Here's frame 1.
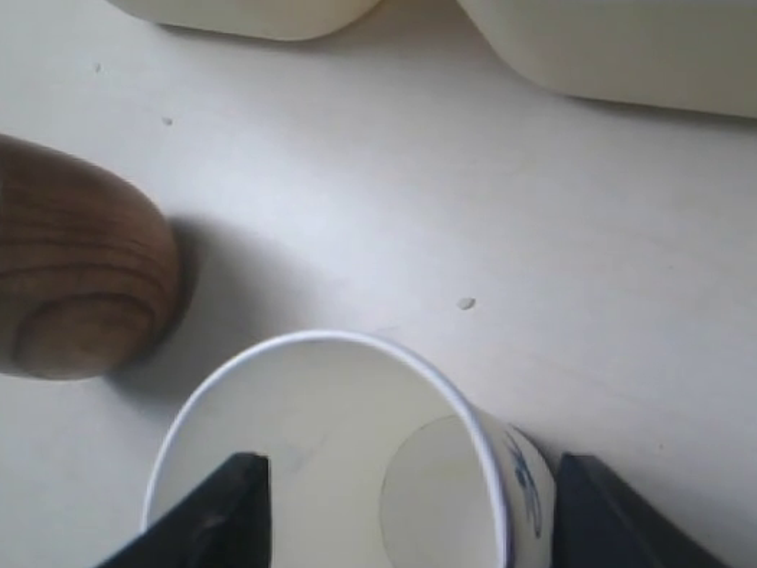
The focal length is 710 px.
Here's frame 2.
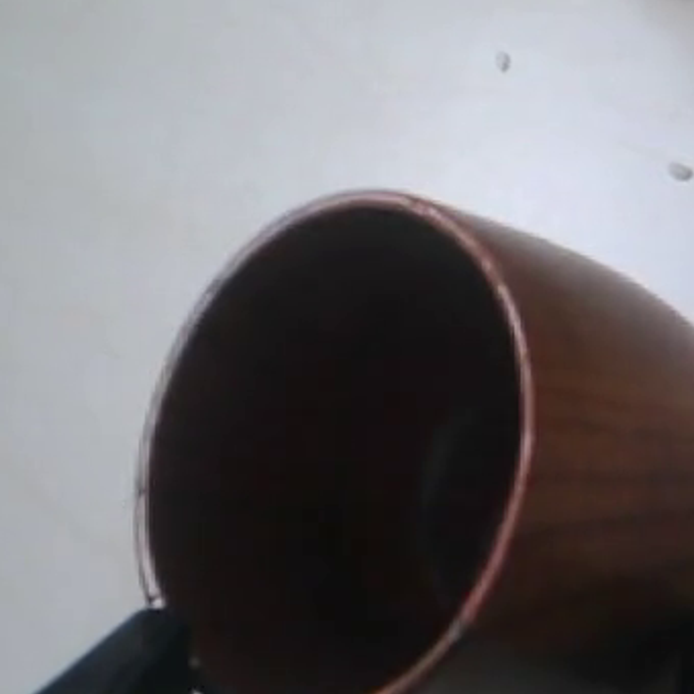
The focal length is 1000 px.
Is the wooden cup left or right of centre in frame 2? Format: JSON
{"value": "right"}

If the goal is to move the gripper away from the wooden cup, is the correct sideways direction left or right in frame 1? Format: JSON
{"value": "right"}

